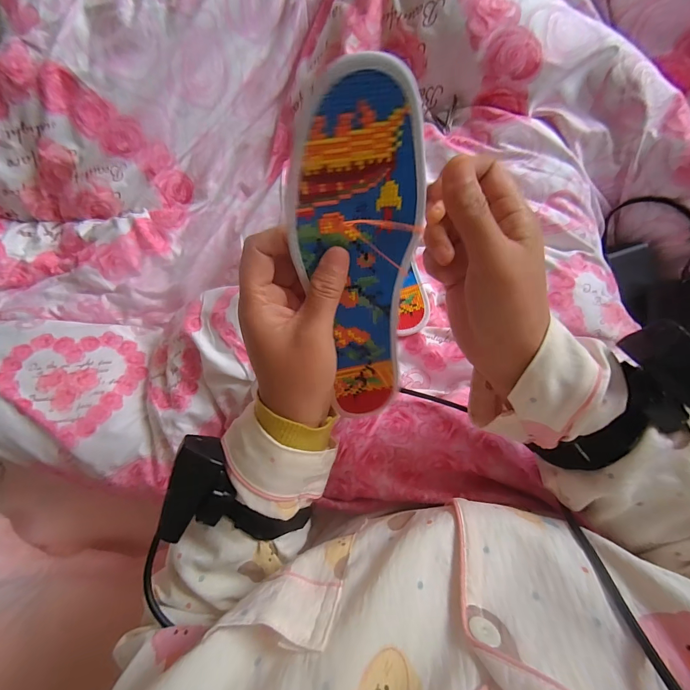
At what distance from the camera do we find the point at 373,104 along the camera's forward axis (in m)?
0.167

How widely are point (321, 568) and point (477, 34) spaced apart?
0.566m

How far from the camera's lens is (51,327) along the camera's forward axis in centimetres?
53.5

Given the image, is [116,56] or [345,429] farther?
[116,56]

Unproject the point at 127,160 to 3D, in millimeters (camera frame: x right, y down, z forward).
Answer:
(-349, -296, 566)

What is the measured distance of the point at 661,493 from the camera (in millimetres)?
223

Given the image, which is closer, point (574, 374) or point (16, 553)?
point (574, 374)

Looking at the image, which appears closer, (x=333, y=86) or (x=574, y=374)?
(x=333, y=86)

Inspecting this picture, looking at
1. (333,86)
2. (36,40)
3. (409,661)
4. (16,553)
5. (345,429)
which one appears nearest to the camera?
(333,86)

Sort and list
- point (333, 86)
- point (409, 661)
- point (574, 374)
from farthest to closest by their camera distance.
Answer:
point (574, 374)
point (409, 661)
point (333, 86)

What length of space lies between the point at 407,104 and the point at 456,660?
0.889 feet

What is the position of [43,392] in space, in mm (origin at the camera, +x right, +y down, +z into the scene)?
(-411, 65, 481)

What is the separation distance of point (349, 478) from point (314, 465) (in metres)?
0.080

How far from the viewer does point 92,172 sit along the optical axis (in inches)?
21.95

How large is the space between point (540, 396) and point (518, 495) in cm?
13.9

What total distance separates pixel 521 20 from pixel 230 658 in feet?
2.095

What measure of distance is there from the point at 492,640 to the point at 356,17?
0.638 meters

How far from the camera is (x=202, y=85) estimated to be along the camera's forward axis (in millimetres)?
536

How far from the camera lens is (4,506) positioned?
2.055 ft

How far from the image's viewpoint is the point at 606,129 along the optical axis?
420mm

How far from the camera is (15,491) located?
0.632 meters

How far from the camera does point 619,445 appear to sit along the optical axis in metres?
0.223

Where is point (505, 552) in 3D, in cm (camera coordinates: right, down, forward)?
(9.7, 12.6, 21.4)
